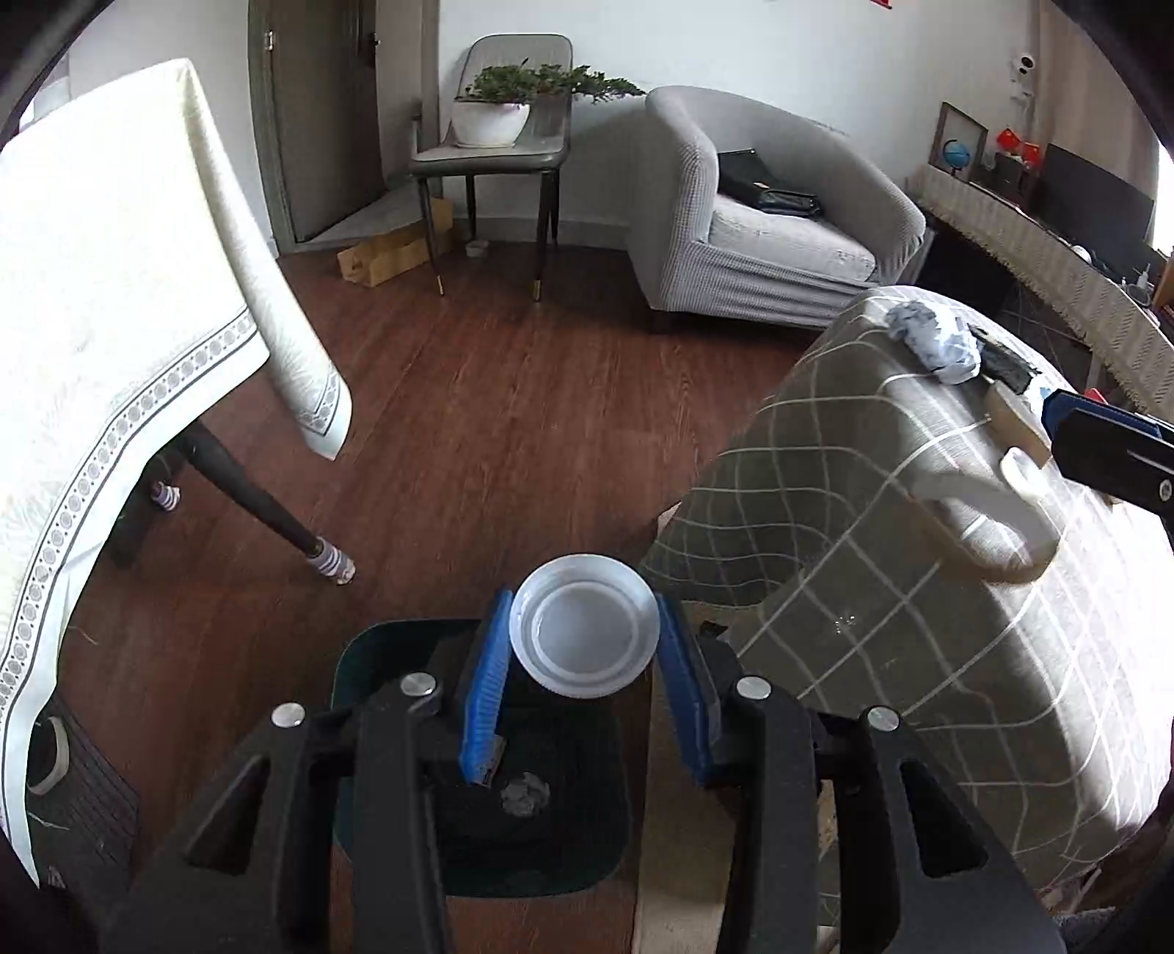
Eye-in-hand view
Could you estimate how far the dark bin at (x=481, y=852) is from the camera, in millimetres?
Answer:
404
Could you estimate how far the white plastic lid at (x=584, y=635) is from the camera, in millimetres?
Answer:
112
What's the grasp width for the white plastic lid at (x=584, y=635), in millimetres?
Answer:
40
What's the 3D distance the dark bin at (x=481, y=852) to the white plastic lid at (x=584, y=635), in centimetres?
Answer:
51.5
